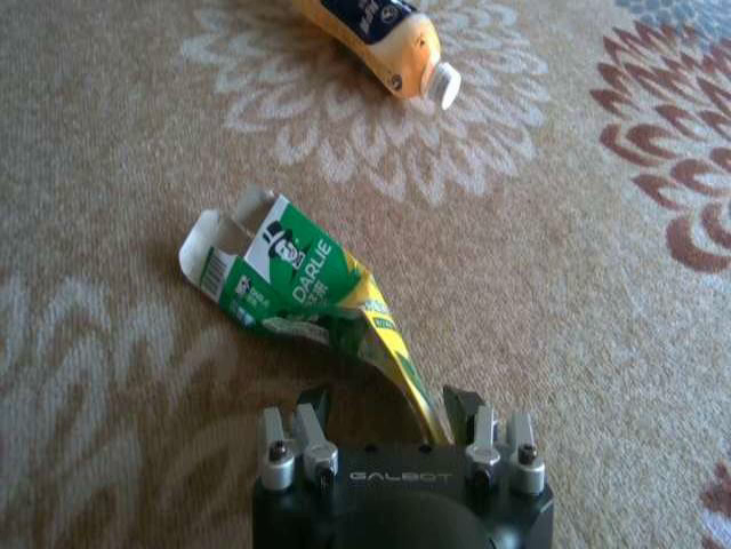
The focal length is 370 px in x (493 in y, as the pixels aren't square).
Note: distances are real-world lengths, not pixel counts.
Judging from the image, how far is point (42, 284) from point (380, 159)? The distance is about 26.1 centimeters.
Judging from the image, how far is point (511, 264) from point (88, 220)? The distance is about 32.4 centimeters.
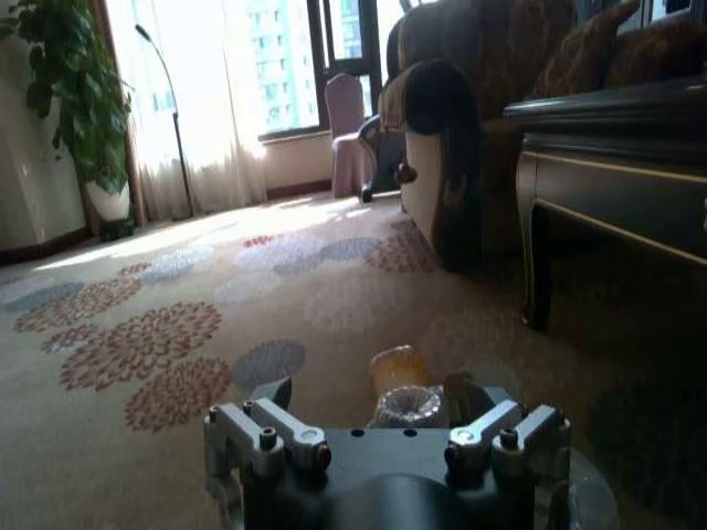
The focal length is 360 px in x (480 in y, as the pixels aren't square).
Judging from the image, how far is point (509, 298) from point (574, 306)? The distance is about 20.7 centimeters.
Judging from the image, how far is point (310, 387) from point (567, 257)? The distance is about 120.8 centimeters.
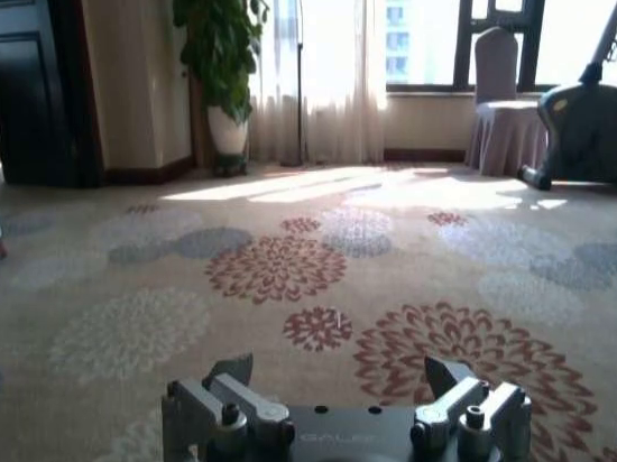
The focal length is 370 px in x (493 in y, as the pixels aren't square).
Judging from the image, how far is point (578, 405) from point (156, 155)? The distance is about 270.4 centimeters.
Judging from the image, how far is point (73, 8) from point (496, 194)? The distance is about 297.4 centimeters.
